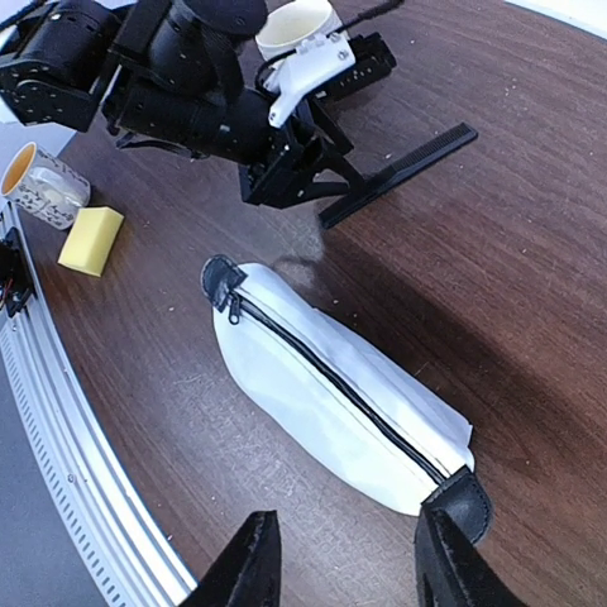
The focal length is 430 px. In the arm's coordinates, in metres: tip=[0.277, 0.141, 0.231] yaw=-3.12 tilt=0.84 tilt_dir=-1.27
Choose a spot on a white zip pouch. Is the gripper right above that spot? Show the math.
White zip pouch: pixel (357, 411)
Spot straight below the gripper: (417, 496)
Gap right in the image ~ -0.028 m
Gap up in the image ~ 0.045 m
Image right, in the arm's axes = (cos(yaw), sin(yaw)) = (cos(-3.12), sin(-3.12)) = (-1.000, -0.022)
Image up, in the arm's axes = (-sin(yaw), cos(yaw)) = (0.022, -1.000)
Move = gap right * image right + gap up * image up = -0.028 * (-1.000, -0.022) + 0.045 * (0.022, -1.000) = (0.029, -0.044) m
New position = tip + move = (0.277, 0.141) + (0.029, -0.044) = (0.306, 0.097) m
Distance to move = sqrt(0.029**2 + (-0.044)**2) = 0.053 m
Lined up (within 0.02 m)? 0.053 >= 0.02, so no
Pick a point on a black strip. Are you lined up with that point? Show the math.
Black strip: pixel (248, 306)
Spot straight below the gripper: (417, 496)
Gap right in the image ~ -0.099 m
Gap up in the image ~ 0.114 m
Image right, in the arm's axes = (cos(yaw), sin(yaw)) = (cos(-3.12), sin(-3.12)) = (-1.000, -0.022)
Image up, in the arm's axes = (-sin(yaw), cos(yaw)) = (0.022, -1.000)
Move = gap right * image right + gap up * image up = -0.099 * (-1.000, -0.022) + 0.114 * (0.022, -1.000) = (0.102, -0.112) m
New position = tip + move = (0.277, 0.141) + (0.102, -0.112) = (0.379, 0.029) m
Distance to move = sqrt(0.102**2 + (-0.112)**2) = 0.151 m
Lined up (within 0.02 m)? 0.151 >= 0.02, so no
